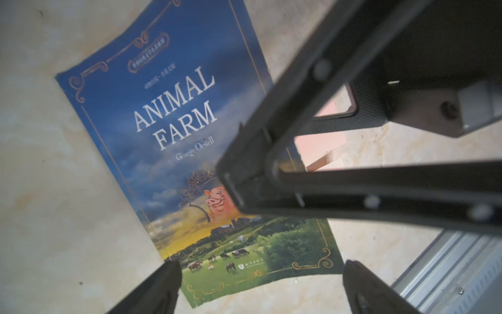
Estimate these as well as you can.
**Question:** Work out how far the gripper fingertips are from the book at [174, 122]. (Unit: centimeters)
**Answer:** 10.6 cm from the fingertips.

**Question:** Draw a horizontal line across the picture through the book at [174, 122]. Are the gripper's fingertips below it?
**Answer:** Yes.

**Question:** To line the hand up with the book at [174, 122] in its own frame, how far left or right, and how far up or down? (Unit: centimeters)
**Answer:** Move the gripper 6.1 cm to the left and 5.3 cm up.

